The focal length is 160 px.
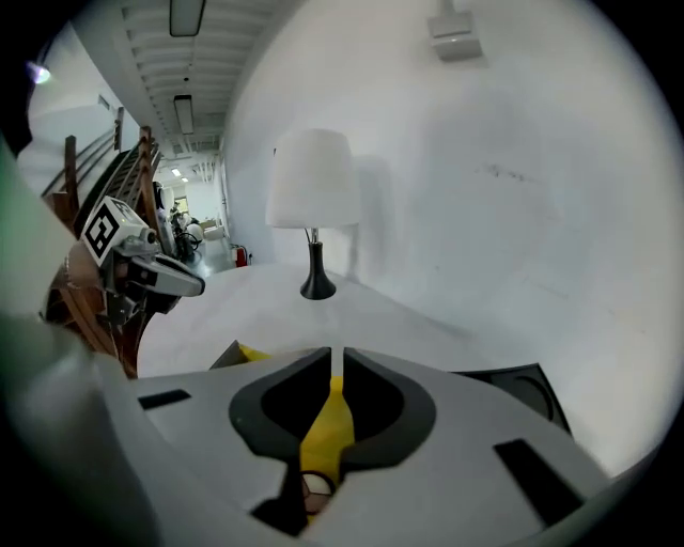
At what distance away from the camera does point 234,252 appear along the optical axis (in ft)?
5.729

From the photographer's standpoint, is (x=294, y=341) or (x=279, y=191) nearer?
(x=279, y=191)

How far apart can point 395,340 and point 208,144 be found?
15.867 ft

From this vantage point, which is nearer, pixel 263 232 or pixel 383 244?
pixel 383 244

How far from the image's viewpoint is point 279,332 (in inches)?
11.92

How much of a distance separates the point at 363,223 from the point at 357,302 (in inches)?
8.04

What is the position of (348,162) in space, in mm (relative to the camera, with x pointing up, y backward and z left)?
(196, -266, -18)

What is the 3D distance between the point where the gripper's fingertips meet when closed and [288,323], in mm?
253

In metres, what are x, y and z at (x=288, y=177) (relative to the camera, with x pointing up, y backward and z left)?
(0.154, -0.246, 0.086)

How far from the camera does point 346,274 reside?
51.5 centimetres

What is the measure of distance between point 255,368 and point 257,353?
0.603 feet

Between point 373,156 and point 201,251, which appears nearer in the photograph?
point 373,156

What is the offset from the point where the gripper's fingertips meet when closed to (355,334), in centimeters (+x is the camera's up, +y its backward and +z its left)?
(-7.8, -19.7, -3.9)

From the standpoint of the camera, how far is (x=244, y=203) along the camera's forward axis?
4.597 feet

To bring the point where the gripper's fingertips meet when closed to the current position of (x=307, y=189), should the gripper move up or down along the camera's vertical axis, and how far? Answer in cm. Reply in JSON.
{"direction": "up", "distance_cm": 18.3}

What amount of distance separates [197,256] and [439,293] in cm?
383.3

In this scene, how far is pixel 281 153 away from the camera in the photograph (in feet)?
0.797

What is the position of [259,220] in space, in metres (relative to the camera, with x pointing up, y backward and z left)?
(0.361, -1.114, 0.600)

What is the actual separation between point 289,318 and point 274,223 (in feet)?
0.670

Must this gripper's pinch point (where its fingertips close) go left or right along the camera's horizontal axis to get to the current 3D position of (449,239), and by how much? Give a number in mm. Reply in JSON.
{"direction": "right", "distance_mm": 213}

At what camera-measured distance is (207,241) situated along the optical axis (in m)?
3.227

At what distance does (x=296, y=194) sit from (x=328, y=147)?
0.321ft

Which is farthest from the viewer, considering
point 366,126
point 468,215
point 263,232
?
point 263,232

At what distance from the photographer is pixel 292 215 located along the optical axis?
0.257 metres

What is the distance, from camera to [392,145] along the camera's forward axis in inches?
11.17

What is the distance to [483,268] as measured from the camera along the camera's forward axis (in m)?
0.228

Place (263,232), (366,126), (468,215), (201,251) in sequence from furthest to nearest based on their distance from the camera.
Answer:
(201,251) → (263,232) → (366,126) → (468,215)
